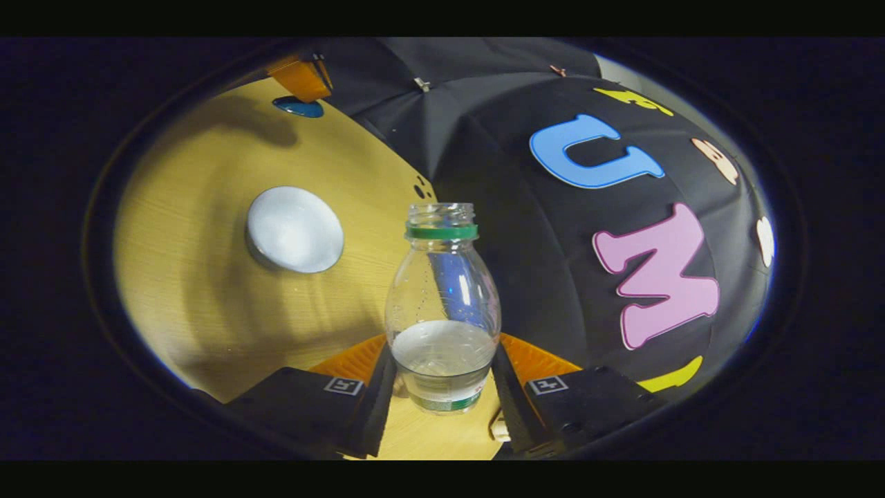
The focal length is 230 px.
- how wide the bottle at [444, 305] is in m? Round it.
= 0.06
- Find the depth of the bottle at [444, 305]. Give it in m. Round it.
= 0.10
